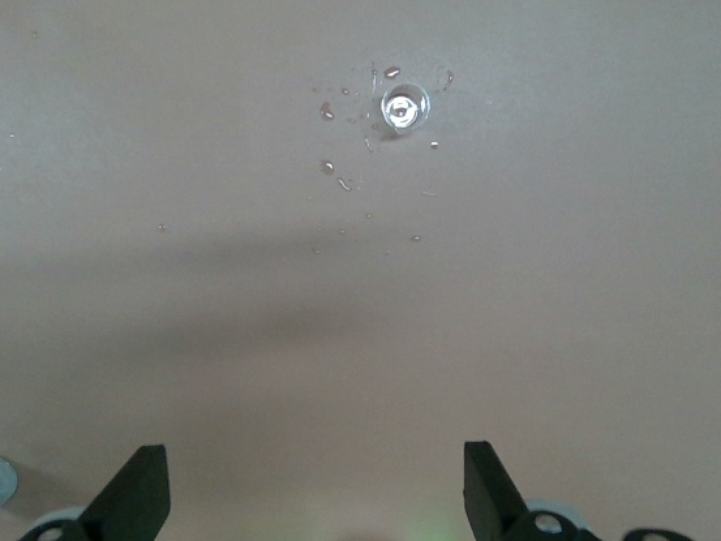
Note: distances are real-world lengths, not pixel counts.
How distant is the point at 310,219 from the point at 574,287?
0.335 metres

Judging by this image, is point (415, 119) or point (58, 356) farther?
point (58, 356)

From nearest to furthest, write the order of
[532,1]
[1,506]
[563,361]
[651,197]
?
[532,1] → [651,197] → [563,361] → [1,506]

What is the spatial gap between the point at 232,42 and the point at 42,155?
27.0cm

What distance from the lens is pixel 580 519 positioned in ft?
2.302

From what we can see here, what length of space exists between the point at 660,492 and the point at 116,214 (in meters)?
0.804

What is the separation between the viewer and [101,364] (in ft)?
2.157

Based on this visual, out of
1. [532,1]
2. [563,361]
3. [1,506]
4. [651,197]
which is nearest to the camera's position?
[532,1]

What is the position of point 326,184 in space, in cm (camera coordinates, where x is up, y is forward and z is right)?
(10.3, 60.2, -4.1)

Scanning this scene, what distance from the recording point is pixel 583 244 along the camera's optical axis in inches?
24.18

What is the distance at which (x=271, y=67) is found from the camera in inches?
22.54

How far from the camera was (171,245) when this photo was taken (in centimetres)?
62.1

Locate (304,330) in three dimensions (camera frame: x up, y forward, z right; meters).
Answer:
(-0.076, 0.644, -0.072)

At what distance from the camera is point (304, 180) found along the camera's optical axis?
602 millimetres

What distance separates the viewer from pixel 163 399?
0.668m

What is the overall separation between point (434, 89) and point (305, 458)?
1.646ft

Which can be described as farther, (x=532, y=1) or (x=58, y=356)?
(x=58, y=356)

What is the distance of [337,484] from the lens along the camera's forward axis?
0.694 meters

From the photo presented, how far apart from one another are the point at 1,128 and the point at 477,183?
1.881 feet

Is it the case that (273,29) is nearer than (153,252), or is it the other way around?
(273,29)

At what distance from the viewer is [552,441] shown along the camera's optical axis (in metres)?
0.675

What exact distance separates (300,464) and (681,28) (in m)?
0.702

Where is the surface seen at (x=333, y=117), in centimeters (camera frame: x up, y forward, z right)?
(17.8, 58.5, -3.2)
